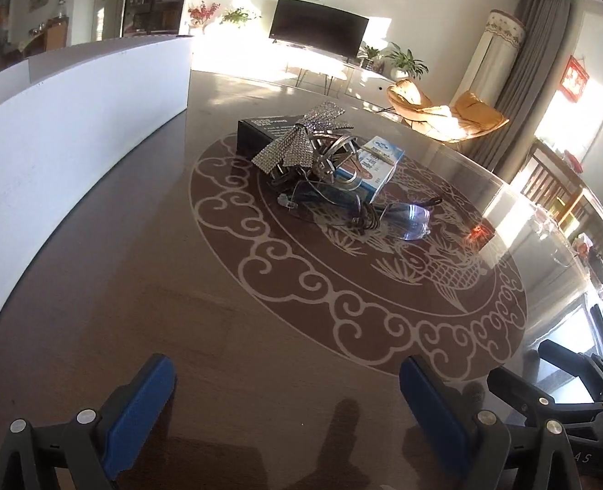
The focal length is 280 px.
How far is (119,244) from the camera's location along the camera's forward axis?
169 mm

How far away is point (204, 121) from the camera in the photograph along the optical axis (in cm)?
33.1

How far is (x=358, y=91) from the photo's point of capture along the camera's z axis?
8.332 feet

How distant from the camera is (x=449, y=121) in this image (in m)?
1.526

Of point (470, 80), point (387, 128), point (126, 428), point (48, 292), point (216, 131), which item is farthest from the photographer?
point (470, 80)

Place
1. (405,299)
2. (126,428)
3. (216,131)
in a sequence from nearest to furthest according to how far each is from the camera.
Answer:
1. (126,428)
2. (405,299)
3. (216,131)

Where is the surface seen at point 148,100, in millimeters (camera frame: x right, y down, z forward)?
(-160, -163, 247)

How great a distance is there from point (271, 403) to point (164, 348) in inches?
2.53

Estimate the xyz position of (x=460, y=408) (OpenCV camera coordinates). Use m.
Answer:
(0.054, 0.051, 0.071)

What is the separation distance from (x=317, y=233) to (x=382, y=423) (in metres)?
0.149

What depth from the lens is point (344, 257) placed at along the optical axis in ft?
0.712

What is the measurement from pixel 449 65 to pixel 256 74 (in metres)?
2.035

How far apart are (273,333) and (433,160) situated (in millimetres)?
398

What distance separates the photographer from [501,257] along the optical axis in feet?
0.884

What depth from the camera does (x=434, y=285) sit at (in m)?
0.224

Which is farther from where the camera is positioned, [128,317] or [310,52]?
[310,52]

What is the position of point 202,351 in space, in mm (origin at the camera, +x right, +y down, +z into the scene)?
(-53, 56, 137)

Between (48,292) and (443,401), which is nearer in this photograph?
(443,401)

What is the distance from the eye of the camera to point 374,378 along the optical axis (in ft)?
0.500

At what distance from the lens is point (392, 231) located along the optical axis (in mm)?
249

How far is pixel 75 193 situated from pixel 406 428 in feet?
0.967

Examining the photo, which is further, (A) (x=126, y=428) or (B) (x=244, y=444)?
(B) (x=244, y=444)

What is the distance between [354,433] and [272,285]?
0.104 meters
